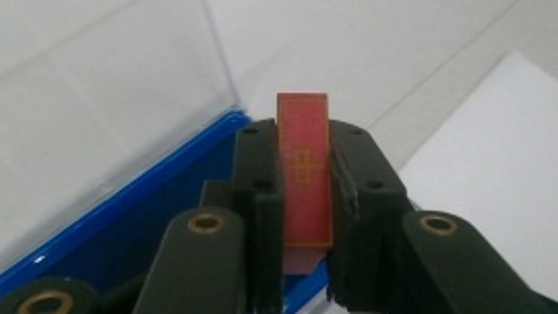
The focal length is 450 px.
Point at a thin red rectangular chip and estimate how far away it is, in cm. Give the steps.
Pixel: (304, 172)
Edges: (301, 93), (308, 270)
Size in the image = √((308 − 301)² + (270 − 93)²) = 177 px
Real size ≈ 4.3 cm
Depth = focal length × real size ÷ size in the image = 450 × 4.3 ÷ 177 = 10.9 cm
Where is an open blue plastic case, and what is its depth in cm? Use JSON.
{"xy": [139, 224], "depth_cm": 17.7}
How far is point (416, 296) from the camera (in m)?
0.073
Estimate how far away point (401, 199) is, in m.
0.086
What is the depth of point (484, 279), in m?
0.066
